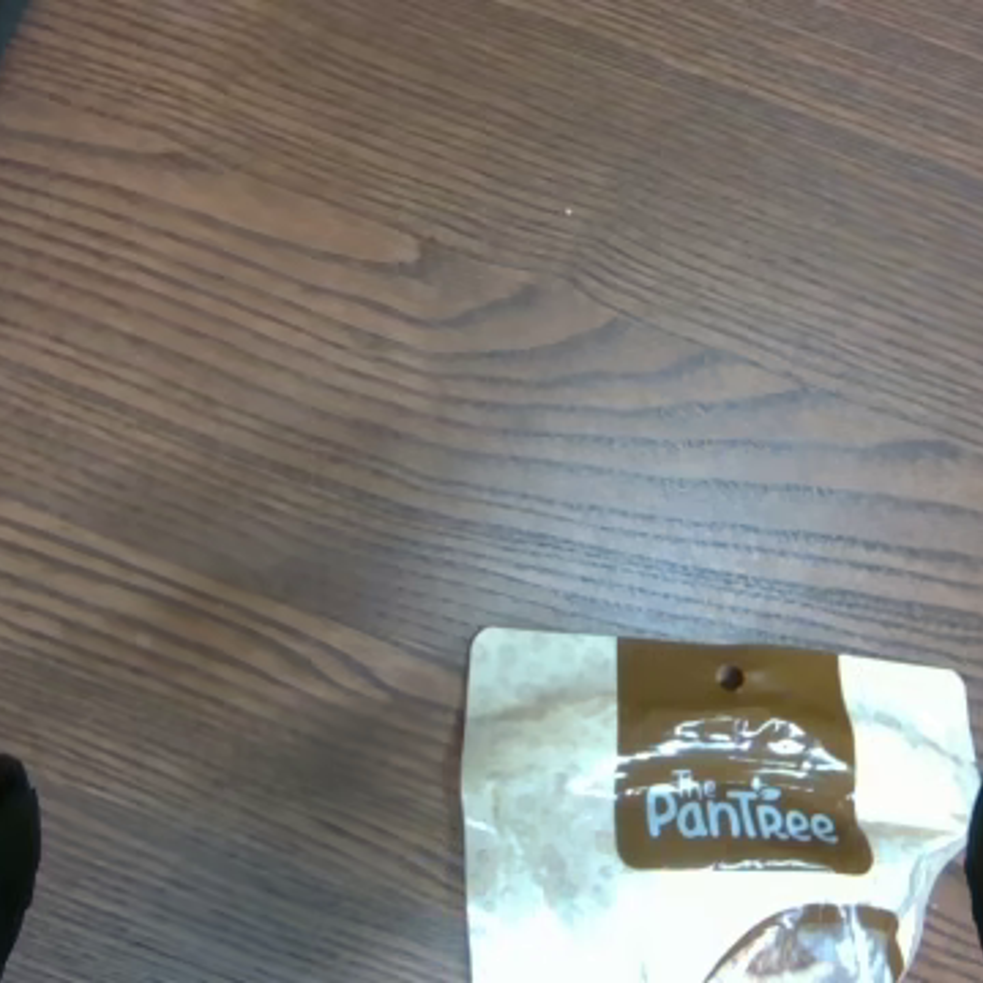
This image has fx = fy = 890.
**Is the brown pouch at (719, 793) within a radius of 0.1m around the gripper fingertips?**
no

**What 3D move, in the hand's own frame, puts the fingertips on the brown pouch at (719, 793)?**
right: 0.065m, down: 0.111m and forward: 0.114m

